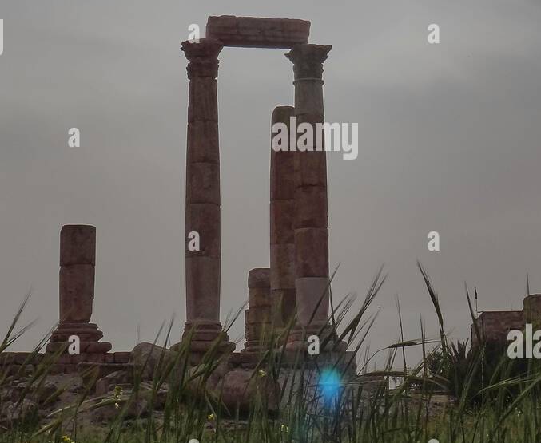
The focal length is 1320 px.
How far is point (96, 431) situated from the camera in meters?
11.3

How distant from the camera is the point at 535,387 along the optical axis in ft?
29.2

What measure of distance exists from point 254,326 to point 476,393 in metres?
27.4

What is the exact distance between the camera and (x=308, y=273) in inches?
1124

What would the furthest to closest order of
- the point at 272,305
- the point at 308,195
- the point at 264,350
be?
1. the point at 272,305
2. the point at 308,195
3. the point at 264,350

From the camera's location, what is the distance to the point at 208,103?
30.1 m

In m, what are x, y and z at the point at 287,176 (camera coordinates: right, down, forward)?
(0.42, -1.13, 32.61)

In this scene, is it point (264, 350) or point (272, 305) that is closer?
point (264, 350)

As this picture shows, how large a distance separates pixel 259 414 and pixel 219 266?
2166 cm

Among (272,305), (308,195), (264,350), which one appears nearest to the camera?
(264,350)

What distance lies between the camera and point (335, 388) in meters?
7.94

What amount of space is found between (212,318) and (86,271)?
11.2ft

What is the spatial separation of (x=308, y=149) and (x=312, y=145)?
0.14 metres

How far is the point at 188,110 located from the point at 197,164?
132cm

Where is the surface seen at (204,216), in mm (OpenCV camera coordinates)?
(-1477, -110, 29815)

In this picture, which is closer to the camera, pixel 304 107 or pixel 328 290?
pixel 328 290

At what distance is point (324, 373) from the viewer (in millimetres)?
7764

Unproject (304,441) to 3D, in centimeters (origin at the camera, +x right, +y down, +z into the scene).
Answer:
(20, 128, 773)

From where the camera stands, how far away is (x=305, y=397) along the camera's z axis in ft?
26.0

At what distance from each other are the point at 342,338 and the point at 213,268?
71.3ft

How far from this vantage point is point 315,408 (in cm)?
791

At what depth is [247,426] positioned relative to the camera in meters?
8.09

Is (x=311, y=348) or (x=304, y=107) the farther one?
(x=304, y=107)
